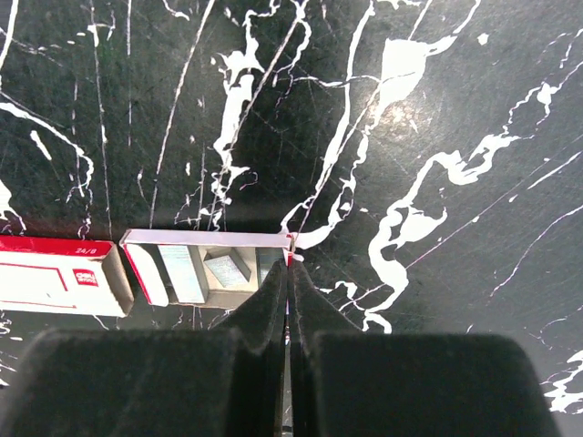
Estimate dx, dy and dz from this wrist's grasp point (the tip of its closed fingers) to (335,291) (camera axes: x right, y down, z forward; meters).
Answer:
(0.022, 0.013, 0.019)

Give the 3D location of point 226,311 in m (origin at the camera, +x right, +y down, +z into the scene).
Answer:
(-0.033, 0.045, 0.181)

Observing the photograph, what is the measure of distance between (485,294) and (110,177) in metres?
0.169

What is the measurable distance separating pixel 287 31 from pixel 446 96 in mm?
52

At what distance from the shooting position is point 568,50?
0.100 meters

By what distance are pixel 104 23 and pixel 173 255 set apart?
0.082m

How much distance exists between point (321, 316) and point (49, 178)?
11.6 centimetres

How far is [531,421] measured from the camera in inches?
1.12

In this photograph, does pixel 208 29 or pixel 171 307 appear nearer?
pixel 208 29

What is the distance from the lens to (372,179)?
0.129 meters

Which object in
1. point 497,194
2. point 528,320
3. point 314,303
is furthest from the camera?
point 528,320

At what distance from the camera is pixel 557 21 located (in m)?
0.096

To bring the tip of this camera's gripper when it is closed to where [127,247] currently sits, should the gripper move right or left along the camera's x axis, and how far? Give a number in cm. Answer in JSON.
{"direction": "left", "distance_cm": 6.3}

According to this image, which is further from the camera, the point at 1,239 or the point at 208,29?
the point at 1,239

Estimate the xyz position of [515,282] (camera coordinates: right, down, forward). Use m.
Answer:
(0.101, 0.027, 0.160)

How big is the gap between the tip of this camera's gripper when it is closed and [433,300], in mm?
74

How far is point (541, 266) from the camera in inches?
6.01

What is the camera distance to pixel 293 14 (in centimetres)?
9.7

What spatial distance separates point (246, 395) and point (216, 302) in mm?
124

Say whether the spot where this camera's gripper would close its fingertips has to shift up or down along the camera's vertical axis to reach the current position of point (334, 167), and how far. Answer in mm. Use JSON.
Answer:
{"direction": "up", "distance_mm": 39}

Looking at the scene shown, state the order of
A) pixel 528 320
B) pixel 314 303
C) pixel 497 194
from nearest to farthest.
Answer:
pixel 314 303 → pixel 497 194 → pixel 528 320

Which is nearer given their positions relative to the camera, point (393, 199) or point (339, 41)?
point (339, 41)

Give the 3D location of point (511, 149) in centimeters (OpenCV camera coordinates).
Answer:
(7.4, -2.4, 11.9)

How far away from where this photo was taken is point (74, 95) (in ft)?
0.372

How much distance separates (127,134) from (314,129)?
2.52 inches

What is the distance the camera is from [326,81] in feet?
0.355

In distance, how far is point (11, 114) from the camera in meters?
0.118
